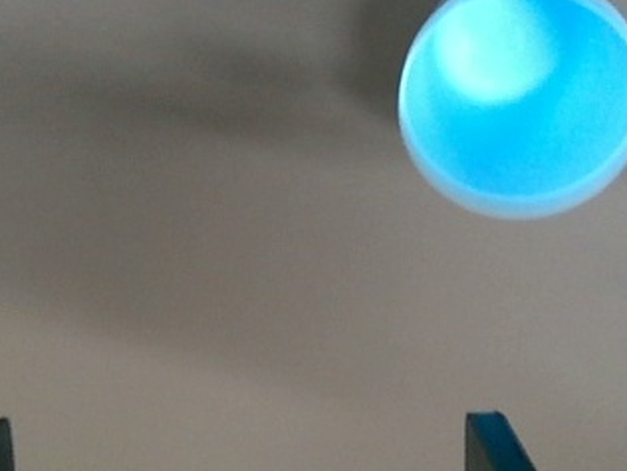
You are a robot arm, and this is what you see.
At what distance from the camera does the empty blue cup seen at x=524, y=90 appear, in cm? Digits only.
31.8
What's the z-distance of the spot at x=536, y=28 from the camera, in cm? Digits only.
30.6
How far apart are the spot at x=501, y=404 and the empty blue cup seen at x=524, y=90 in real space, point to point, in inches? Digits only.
6.5
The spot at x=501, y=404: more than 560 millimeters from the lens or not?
No.
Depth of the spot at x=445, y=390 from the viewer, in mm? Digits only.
398
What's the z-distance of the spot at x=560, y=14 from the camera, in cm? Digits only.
29.9
